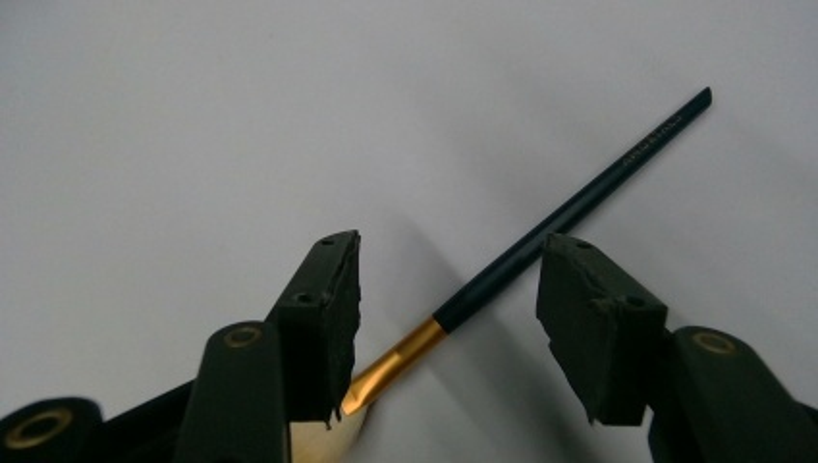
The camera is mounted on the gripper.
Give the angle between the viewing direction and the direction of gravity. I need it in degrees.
21°.
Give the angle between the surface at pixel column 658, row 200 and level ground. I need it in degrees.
0°.
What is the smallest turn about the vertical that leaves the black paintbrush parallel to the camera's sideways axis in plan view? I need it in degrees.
39°.
